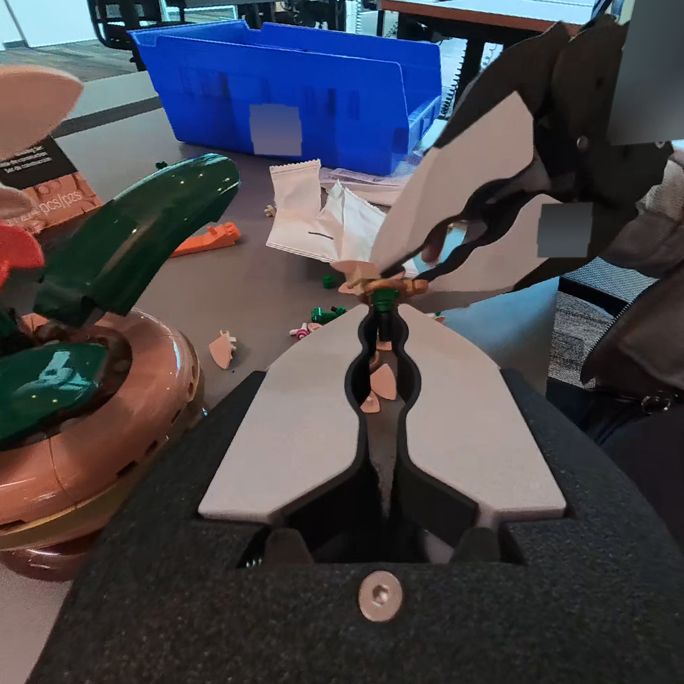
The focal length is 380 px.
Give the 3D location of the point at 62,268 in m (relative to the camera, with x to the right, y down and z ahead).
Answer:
(-0.083, -0.023, 0.123)

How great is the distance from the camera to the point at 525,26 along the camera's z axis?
3.990ft

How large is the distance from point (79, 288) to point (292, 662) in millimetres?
115

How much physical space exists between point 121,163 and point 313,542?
472 millimetres

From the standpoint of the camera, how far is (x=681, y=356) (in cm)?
26.2

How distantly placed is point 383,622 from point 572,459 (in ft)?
0.15

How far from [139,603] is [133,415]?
6.9cm

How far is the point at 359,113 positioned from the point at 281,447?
37.8 centimetres

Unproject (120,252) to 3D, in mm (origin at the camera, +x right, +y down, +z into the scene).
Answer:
(-67, -28, 124)

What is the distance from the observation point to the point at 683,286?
0.24 m

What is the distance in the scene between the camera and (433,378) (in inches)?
3.55

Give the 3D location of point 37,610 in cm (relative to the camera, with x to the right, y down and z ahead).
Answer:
(-10.4, 9.3, 14.6)

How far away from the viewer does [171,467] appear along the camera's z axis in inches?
3.01

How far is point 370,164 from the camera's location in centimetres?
39.8

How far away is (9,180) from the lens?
0.804ft

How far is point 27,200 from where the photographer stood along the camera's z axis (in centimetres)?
7.7

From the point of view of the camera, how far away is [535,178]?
0.16 meters
